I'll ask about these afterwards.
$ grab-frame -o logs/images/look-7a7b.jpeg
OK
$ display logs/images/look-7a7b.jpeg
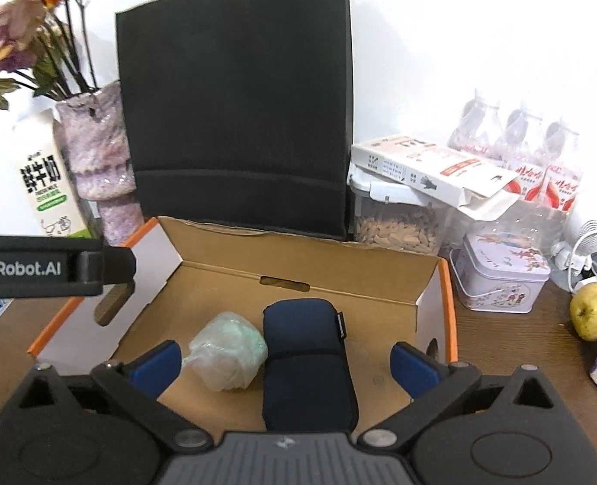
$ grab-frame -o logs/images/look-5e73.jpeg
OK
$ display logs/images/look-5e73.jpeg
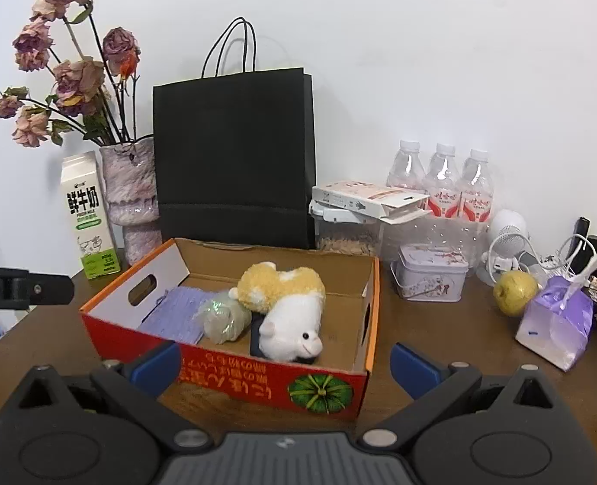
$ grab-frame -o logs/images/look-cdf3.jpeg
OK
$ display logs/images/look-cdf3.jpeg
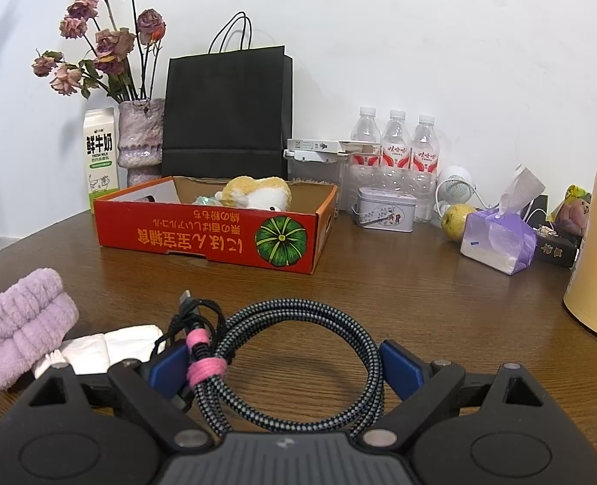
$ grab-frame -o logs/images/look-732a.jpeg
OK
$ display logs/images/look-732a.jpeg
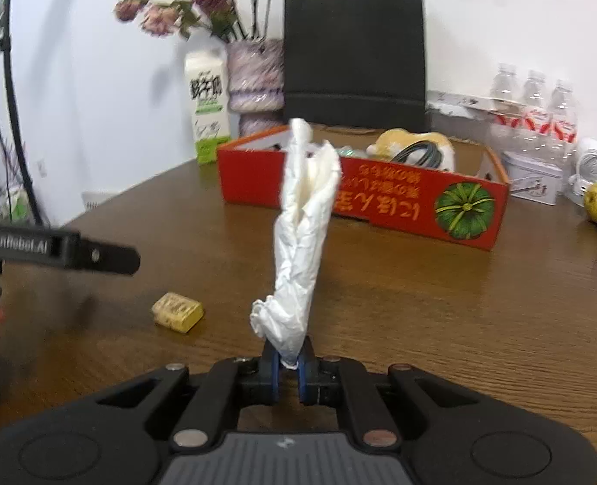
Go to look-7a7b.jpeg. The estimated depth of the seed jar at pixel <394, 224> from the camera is 331 mm.
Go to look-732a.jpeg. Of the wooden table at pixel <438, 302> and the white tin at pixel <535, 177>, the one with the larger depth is the white tin.
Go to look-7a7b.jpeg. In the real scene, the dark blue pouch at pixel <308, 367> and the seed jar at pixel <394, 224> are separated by 176 mm, point to point.
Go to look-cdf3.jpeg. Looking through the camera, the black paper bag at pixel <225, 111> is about 557 mm away.
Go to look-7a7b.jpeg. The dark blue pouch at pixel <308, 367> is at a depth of 238 mm.
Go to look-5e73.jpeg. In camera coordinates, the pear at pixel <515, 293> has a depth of 378 mm.
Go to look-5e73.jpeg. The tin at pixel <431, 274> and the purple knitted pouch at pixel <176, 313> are 364 mm apart.
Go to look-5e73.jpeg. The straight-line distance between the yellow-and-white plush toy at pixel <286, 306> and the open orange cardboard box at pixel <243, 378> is 84 mm.
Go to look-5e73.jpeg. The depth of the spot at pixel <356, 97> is 489 mm.
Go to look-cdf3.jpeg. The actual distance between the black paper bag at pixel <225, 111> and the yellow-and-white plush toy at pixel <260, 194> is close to 251 mm.
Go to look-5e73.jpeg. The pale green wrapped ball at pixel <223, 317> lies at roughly 345 mm from the camera.
